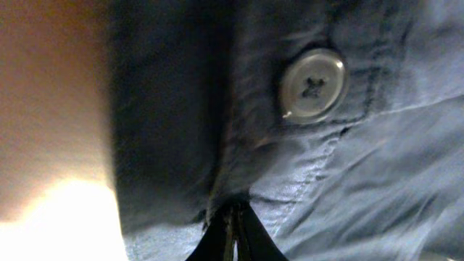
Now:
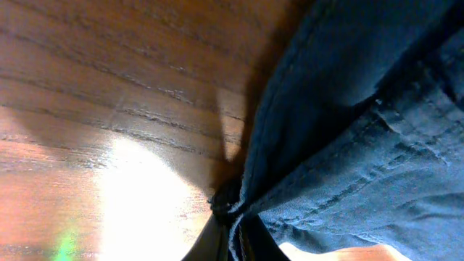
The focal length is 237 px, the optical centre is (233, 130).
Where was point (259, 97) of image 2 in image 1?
moved
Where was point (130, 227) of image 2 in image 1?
out of view
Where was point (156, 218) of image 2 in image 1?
out of view
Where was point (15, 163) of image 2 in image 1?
out of view
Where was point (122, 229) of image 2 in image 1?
out of view
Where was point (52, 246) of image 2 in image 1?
out of view
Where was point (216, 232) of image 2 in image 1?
on the gripper
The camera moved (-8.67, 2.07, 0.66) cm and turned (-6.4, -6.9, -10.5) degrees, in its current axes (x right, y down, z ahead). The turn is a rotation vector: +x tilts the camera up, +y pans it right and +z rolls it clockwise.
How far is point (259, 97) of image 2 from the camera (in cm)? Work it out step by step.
Same point in image 1: it moved, so can't triangulate
Depth ≈ 6.0 cm
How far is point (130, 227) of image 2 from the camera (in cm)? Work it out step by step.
Same point in image 1: out of view, so can't triangulate
Depth ≈ 9.2 cm
